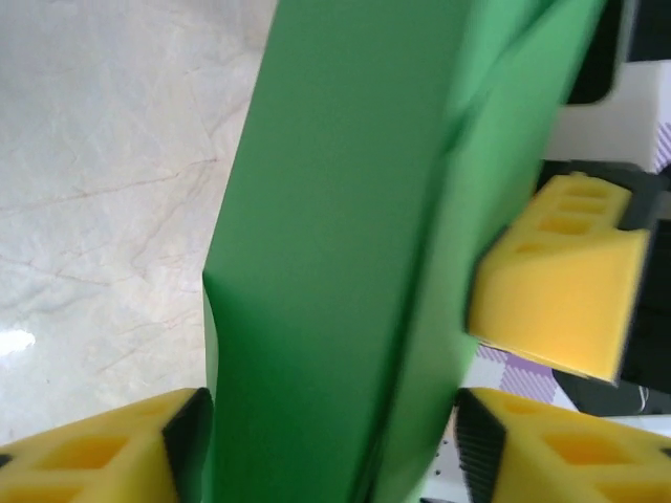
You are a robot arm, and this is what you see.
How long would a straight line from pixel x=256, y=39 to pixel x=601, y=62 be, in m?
0.23m
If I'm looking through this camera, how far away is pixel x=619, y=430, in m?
0.07m
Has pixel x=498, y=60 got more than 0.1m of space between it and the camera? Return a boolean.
False
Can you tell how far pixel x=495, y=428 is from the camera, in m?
0.07m
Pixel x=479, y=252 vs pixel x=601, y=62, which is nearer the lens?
Pixel x=479, y=252
